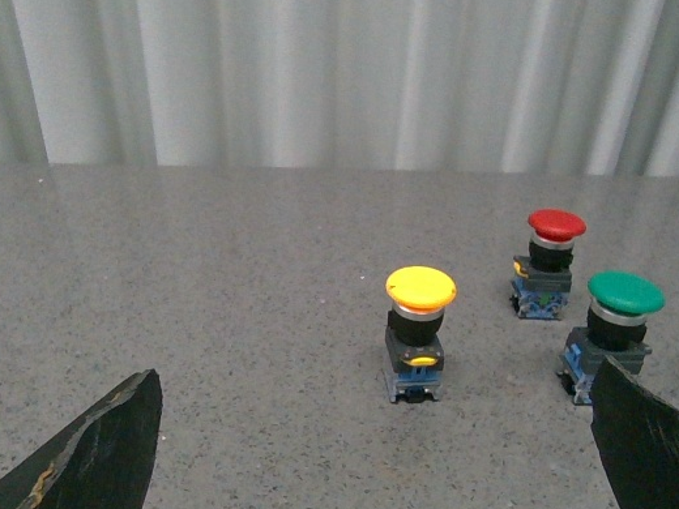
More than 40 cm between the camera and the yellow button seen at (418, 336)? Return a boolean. false
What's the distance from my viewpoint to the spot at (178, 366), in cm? The depth is 33.2 cm.
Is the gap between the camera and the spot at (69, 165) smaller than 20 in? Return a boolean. false
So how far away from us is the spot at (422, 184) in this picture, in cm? Around 65.5 cm.
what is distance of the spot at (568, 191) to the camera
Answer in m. 0.646 m or so.
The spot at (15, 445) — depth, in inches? I'd estimate 10.6 in.
